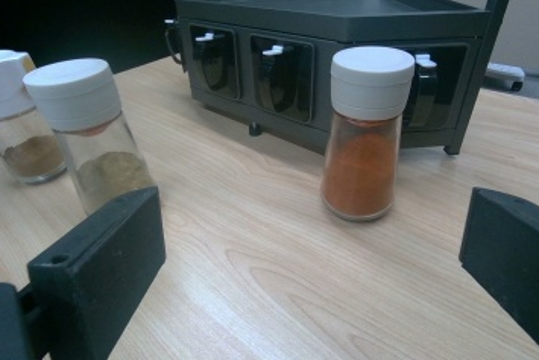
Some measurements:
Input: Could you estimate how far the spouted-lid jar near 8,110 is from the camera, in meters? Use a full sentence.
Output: Seen from the camera, the spouted-lid jar near 8,110 lies at a depth of 0.322 meters.
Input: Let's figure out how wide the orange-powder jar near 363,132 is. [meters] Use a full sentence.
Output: The real width of the orange-powder jar near 363,132 is roughly 0.056 meters.
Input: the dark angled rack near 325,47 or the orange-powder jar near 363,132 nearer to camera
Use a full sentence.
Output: Depth-wise, of the dark angled rack near 325,47 and the orange-powder jar near 363,132, the nearer is the orange-powder jar.
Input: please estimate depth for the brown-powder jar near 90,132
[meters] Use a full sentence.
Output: The brown-powder jar near 90,132 has a depth from the camera of 0.256 meters.
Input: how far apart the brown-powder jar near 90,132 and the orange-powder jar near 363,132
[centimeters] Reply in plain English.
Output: Straight-line distance, the brown-powder jar near 90,132 to the orange-powder jar near 363,132: 21.1 centimeters.
